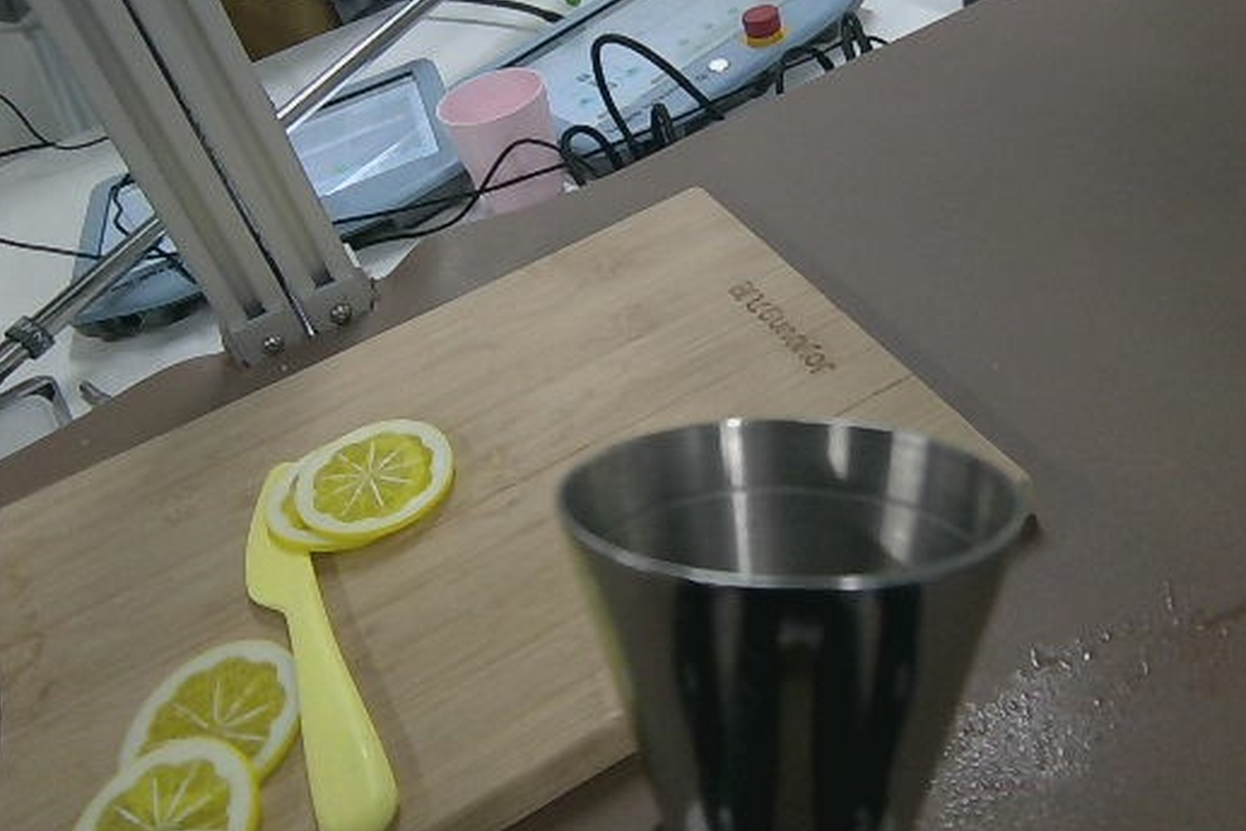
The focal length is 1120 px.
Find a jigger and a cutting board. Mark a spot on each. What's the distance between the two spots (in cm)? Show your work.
Jigger: pixel (750, 663), depth ≈ 14.4 cm
Cutting board: pixel (659, 323), depth ≈ 45.9 cm
Offset in the image plane ≈ 3.8 cm
Depth offset = 45.9 - 14.4 = 31.5 cm
Straight-line distance = sqrt(offset in the image plane^2 + depth offset^2) = sqrt(3.8^2 + 31.5^2) = 31.7 cm
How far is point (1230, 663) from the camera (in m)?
0.308
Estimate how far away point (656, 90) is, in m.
0.838
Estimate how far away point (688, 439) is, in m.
0.192
